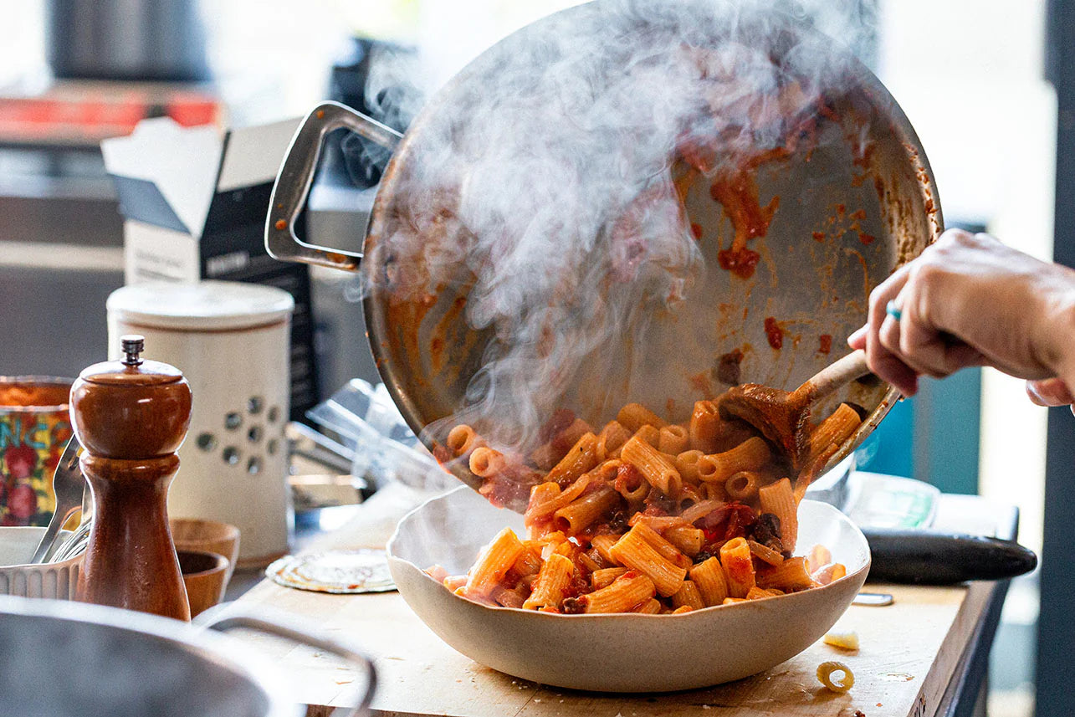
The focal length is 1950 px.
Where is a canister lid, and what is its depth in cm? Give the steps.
Pixel: (200, 304)
Endpoints: (105, 304), (293, 306)
Size in pixels = √((293 − 105)² + (306 − 304)²) = 188 px
Physical size ≈ 13.2 cm
Depth = focal length × physical size ÷ size in pixels = 1950 × 13.2 ÷ 188 = 136.9 cm
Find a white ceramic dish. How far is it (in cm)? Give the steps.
Pixel: (614, 635)
Endpoints: (401, 593), (830, 626)
Size in pixels = √((830 − 401)² + (626 − 593)²) = 430 px
Physical size ≈ 25.1 cm
Depth = focal length × physical size ÷ size in pixels = 1950 × 25.1 ÷ 430 = 113.8 cm
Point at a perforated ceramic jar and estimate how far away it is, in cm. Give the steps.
Pixel: (223, 400)
Endpoints: (193, 284), (267, 563)
Size in pixels = √((267 − 193)² + (563 − 284)²) = 289 px
Physical size ≈ 20.4 cm
Depth = focal length × physical size ÷ size in pixels = 1950 × 20.4 ÷ 289 = 137.6 cm
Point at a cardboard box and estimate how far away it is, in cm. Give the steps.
Pixel: (208, 216)
Endpoints: (142, 121), (316, 401)
Size in pixels = √((316 − 142)² + (401 − 121)²) = 330 px
Physical size ≈ 25.7 cm
Depth = focal length × physical size ÷ size in pixels = 1950 × 25.7 ÷ 330 = 151.9 cm
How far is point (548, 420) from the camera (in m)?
1.292
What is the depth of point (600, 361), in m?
1.298
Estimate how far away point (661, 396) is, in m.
1.300
